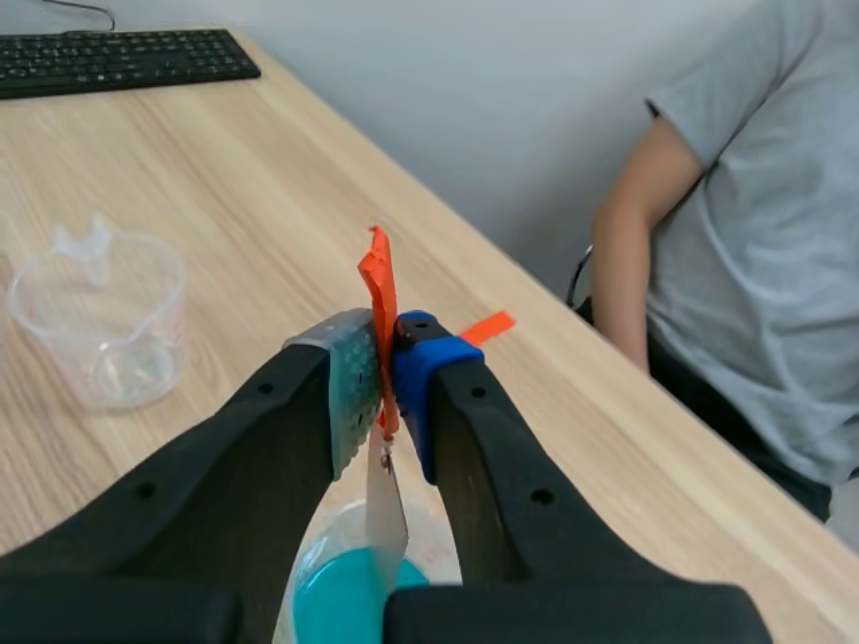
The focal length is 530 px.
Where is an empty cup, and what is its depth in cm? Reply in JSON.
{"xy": [101, 319], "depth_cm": 39.1}
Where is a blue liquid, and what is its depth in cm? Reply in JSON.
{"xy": [352, 601], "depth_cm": 27.7}
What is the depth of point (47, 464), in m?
0.316
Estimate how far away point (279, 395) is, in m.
0.086
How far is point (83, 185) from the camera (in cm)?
48.7
